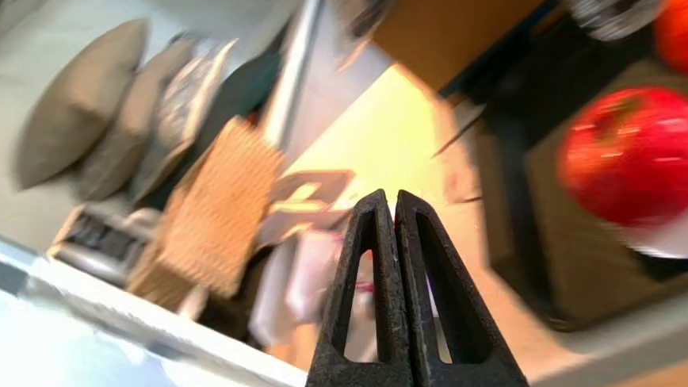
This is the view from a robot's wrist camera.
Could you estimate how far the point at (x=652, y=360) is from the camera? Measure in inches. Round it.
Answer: Estimated at 12 in.
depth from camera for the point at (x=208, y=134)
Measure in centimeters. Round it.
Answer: About 139 cm.
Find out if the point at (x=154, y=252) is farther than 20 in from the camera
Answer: yes
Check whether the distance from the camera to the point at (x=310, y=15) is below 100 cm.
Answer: no
